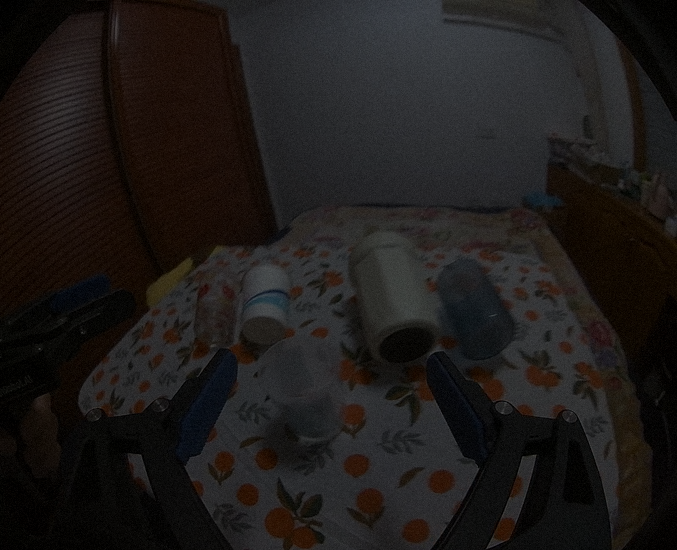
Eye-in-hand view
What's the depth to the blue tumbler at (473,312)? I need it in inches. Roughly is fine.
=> 9 inches
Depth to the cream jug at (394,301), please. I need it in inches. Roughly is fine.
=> 9 inches
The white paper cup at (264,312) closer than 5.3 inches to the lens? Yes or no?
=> no
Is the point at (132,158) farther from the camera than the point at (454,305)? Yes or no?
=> yes
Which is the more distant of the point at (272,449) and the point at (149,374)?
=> the point at (149,374)
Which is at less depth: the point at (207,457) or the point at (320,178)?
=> the point at (207,457)
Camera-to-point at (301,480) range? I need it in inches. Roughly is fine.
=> 6 inches
